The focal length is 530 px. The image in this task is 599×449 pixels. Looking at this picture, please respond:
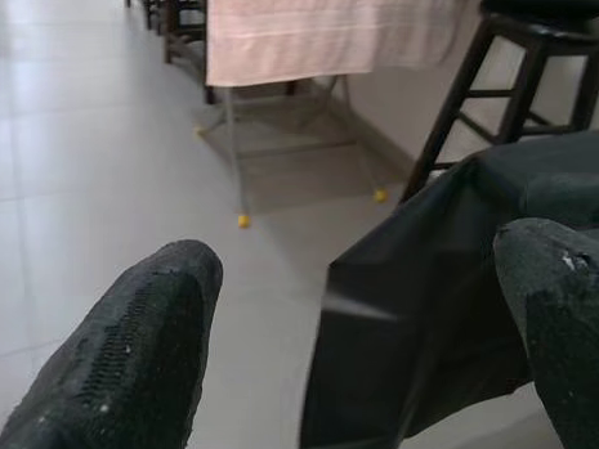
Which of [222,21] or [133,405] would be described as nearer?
[133,405]

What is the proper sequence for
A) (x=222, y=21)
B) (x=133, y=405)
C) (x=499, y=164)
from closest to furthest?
(x=133, y=405)
(x=499, y=164)
(x=222, y=21)

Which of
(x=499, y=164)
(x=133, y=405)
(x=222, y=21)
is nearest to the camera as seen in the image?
(x=133, y=405)

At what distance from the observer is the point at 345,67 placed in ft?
3.064

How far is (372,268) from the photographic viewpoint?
34.5 centimetres

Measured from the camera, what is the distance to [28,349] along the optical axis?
0.950m

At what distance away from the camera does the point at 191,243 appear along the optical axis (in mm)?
100

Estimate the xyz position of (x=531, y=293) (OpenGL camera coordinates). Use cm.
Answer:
(3.7, -1.1, -8.3)

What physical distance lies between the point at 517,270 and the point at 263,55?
2.709ft

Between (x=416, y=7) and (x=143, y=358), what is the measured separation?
0.973 metres

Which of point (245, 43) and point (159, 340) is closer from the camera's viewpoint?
point (159, 340)

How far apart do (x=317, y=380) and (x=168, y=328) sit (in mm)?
361

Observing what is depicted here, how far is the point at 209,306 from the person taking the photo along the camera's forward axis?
95mm

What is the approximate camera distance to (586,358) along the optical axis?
0.071 m

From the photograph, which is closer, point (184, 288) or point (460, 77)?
point (184, 288)

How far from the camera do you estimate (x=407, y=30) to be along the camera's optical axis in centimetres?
94.0

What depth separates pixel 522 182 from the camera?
0.288m

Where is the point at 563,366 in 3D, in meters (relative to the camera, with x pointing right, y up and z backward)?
(0.038, -0.021, -0.075)

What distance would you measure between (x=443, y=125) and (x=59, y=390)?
103.2cm

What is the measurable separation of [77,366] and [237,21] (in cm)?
81.5

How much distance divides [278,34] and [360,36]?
0.156 metres

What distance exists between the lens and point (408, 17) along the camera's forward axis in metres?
0.927

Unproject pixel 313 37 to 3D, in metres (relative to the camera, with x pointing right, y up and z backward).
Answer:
(0.025, 0.317, -0.875)
